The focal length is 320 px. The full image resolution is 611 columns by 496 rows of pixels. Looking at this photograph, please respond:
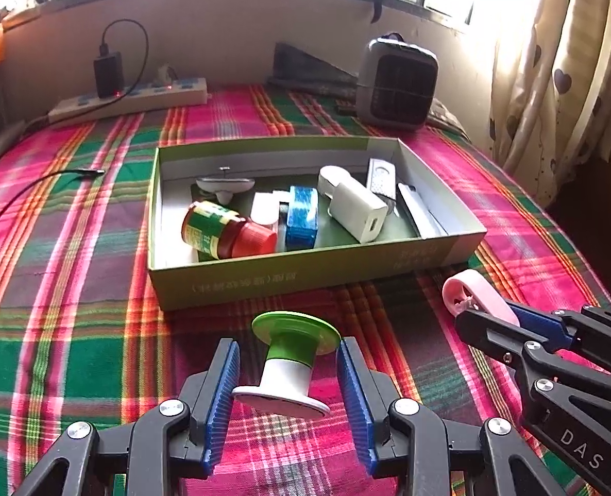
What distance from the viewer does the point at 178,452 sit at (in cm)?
6.1

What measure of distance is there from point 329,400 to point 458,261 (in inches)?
6.24

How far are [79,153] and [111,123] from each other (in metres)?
0.090

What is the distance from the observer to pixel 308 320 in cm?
10.6

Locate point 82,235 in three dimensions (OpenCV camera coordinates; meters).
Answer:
(-0.172, -0.012, 0.203)

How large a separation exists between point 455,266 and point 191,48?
0.517m

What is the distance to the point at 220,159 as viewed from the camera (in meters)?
0.267

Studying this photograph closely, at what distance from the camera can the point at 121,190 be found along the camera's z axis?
0.806ft

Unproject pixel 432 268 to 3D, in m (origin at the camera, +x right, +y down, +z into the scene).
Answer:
(0.097, 0.014, 0.229)

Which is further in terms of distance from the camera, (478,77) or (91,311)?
(478,77)

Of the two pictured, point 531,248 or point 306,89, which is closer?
point 531,248

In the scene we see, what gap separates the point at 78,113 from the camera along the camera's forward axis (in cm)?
34.8

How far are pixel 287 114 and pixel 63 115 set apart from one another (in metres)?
0.339

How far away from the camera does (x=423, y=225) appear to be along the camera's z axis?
25.5 centimetres

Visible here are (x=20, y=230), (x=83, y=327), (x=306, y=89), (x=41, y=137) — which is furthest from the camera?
(x=306, y=89)

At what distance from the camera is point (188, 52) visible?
44.4 centimetres

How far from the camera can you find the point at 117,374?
0.449 ft

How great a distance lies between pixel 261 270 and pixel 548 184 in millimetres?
692

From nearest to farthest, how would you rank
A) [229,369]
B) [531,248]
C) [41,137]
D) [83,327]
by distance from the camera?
1. [229,369]
2. [83,327]
3. [531,248]
4. [41,137]

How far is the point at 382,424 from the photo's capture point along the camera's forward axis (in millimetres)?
72

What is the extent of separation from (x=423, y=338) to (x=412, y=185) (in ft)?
0.564

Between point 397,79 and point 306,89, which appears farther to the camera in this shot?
point 306,89

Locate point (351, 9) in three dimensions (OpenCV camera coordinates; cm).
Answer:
(9.1, -43.6, 45.7)
